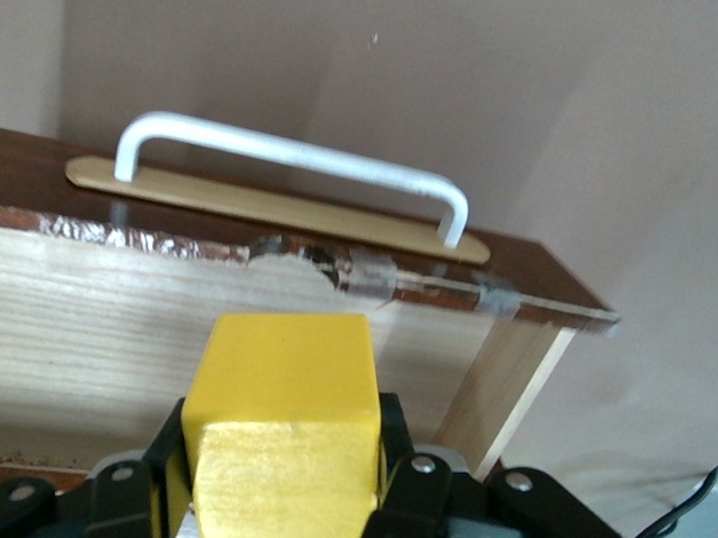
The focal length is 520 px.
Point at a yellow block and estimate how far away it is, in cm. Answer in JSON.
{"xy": [280, 415], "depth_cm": 12.9}
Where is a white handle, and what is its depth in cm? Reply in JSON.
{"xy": [176, 127], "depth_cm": 21.7}
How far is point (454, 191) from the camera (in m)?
0.244
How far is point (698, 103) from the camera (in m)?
0.403
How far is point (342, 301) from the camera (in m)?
0.304
